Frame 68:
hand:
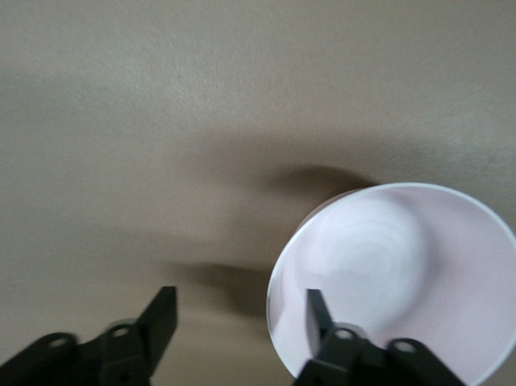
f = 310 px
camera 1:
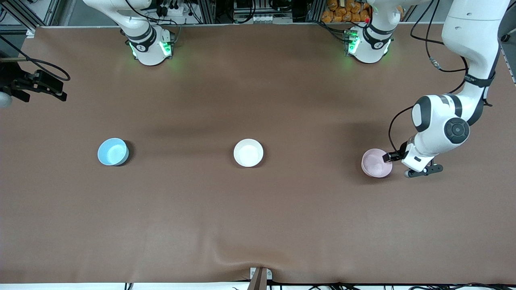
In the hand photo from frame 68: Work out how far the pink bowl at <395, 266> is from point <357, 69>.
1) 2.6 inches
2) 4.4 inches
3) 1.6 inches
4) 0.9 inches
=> 2
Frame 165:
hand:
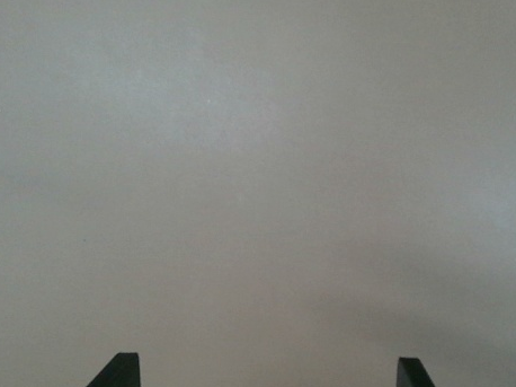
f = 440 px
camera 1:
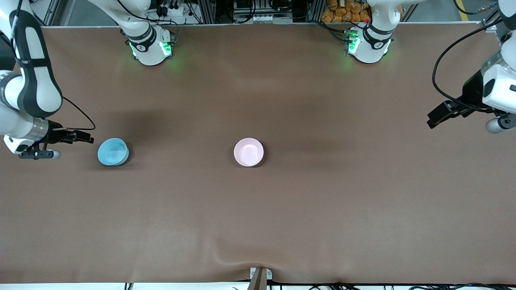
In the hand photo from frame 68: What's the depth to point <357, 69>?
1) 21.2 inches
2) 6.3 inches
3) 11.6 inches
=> 2
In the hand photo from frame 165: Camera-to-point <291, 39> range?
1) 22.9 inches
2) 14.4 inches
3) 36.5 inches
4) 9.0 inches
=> 1
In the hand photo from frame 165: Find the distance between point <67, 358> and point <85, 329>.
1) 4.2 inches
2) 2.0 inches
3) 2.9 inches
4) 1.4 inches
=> 2
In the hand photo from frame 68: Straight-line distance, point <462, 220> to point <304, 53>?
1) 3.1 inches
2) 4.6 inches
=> 2
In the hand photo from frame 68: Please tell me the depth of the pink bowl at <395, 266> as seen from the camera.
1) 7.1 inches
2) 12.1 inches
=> 1
